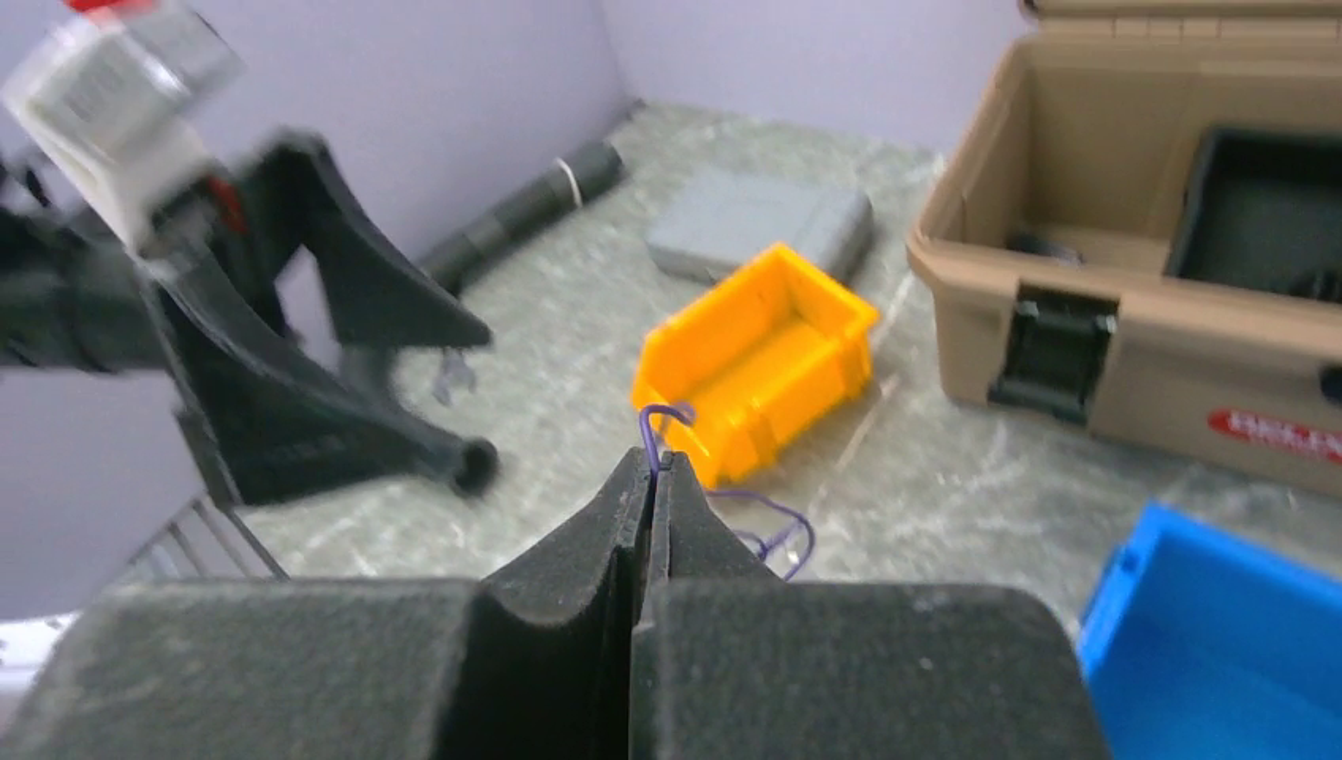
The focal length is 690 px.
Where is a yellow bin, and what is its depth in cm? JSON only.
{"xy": [757, 357], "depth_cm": 61.3}
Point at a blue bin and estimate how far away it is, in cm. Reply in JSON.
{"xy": [1209, 648], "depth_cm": 38.5}
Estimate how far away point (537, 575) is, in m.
0.079
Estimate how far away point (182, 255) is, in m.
0.208
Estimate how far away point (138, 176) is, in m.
0.217
